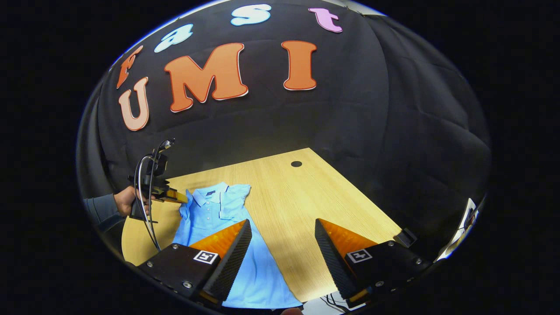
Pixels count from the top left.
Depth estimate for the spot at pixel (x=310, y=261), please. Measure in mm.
Looks like 239 millimetres.
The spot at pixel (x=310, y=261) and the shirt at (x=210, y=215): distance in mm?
The distance is about 337 millimetres.
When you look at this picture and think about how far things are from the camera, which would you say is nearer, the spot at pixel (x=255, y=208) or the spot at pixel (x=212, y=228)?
Looks like the spot at pixel (x=212, y=228).
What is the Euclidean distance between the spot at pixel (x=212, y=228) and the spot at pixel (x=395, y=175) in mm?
It's about 902 millimetres.
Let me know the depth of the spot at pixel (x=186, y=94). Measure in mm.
Roughly 422 millimetres from the viewpoint.
